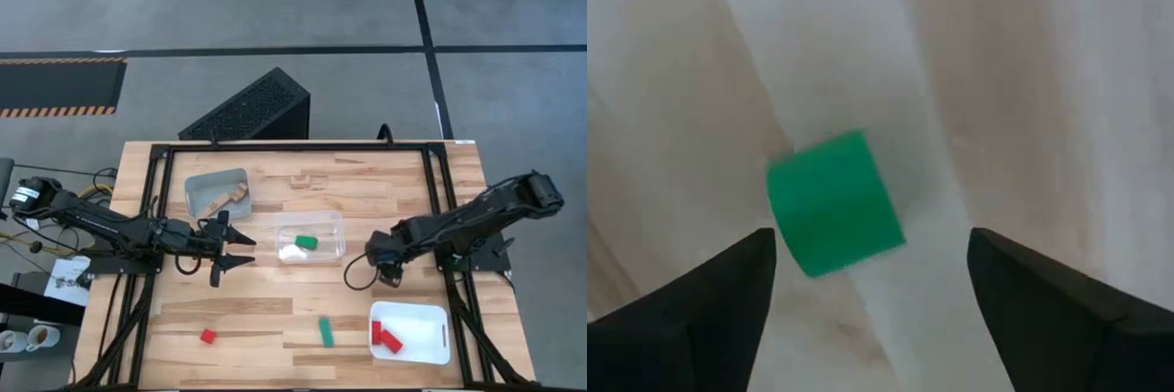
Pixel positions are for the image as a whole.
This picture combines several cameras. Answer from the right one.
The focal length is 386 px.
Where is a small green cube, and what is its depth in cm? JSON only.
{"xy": [833, 205], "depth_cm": 9.7}
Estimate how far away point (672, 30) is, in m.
0.101
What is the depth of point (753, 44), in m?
0.103
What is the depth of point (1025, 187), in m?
0.121
